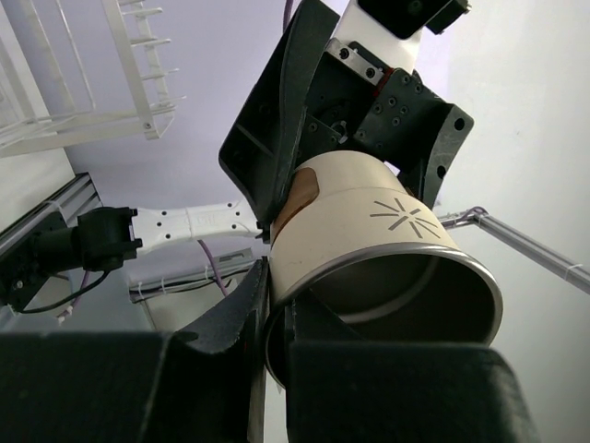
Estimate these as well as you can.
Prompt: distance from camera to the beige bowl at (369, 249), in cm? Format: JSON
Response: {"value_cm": 10.1}

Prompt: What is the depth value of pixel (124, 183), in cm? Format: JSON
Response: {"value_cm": 79.9}

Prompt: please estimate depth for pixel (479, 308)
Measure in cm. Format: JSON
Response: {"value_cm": 12.9}

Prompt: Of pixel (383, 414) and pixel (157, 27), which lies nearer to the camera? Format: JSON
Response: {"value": "pixel (383, 414)"}

